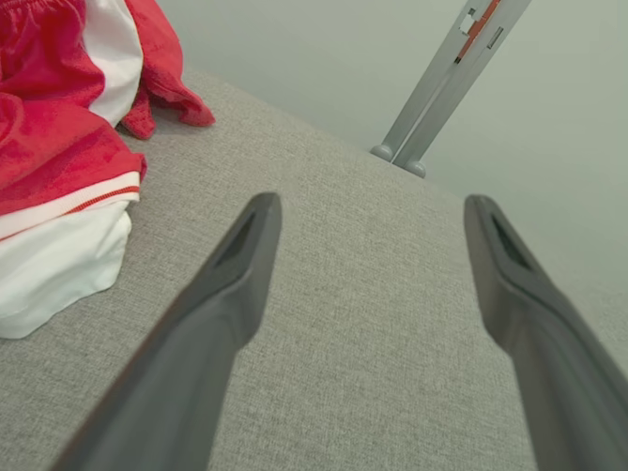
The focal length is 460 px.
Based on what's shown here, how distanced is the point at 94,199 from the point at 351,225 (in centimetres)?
18.1

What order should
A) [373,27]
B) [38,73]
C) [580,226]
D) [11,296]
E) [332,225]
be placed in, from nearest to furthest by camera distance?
[11,296], [38,73], [332,225], [373,27], [580,226]

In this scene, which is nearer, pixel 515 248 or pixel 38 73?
pixel 515 248

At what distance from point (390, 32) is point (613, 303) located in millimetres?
480

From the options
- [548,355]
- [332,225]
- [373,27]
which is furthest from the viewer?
[373,27]

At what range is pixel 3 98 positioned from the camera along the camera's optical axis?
0.222 metres

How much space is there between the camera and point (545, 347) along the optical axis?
0.230ft

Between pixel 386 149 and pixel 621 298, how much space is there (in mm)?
437

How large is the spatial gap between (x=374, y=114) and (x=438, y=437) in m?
0.593

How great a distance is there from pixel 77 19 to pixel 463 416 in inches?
11.74

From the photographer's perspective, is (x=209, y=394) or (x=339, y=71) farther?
(x=339, y=71)

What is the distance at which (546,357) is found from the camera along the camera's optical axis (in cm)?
6.9

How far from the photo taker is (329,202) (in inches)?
14.20

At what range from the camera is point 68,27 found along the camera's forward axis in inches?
9.11

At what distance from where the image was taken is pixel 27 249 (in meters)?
0.202

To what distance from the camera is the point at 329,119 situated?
772mm

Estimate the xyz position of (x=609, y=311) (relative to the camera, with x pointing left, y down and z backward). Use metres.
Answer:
(-0.289, 0.076, -0.431)

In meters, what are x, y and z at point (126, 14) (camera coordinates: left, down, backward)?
(0.105, -0.123, -0.252)

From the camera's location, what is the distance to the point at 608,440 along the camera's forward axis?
0.185 feet

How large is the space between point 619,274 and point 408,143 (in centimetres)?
51.5

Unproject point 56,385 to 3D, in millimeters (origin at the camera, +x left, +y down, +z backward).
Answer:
(105, 61, -204)

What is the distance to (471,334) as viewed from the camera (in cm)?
31.7

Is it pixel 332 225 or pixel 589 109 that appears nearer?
pixel 332 225
